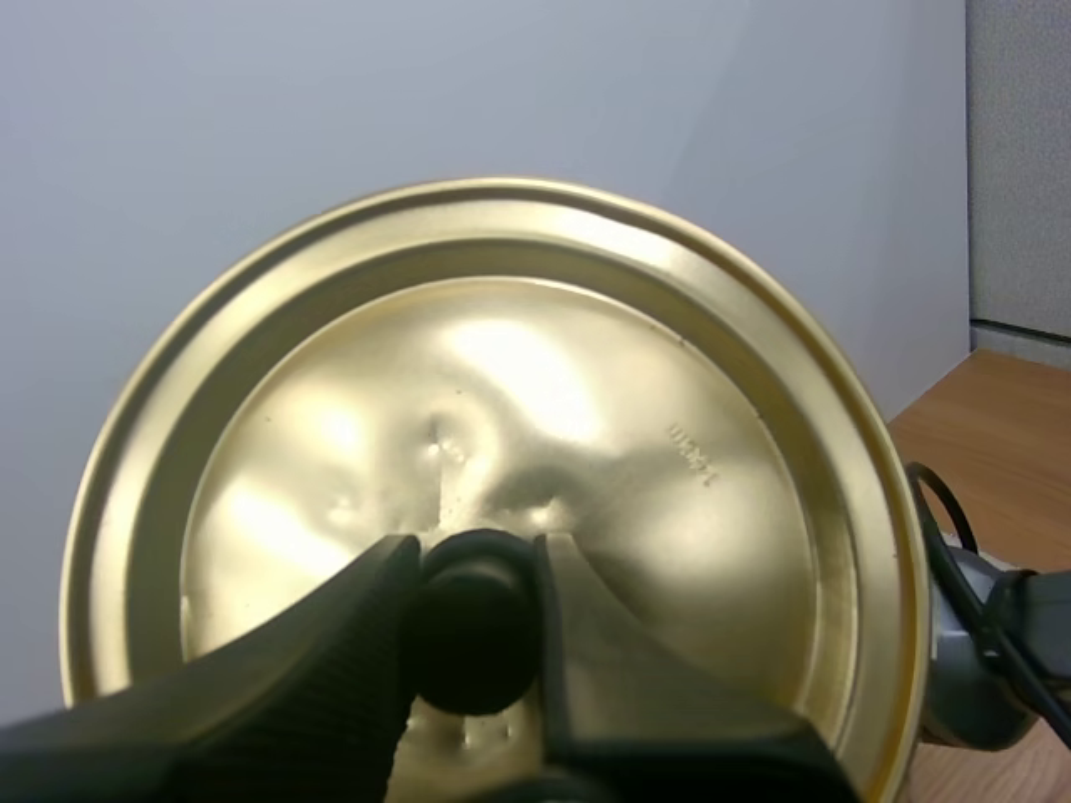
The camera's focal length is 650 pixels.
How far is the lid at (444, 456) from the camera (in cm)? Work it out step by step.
Real size ≈ 16.7 cm
Edge pixels: (110, 416), (913, 514)
Apparent size = √((913 − 110)² + (514 − 416)²) = 809 px
Depth = focal length × real size / apparent size = 650 × 16.7 / 809 = 13.4 cm
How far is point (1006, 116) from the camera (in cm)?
60.6
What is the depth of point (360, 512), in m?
0.139
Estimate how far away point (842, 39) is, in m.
0.512
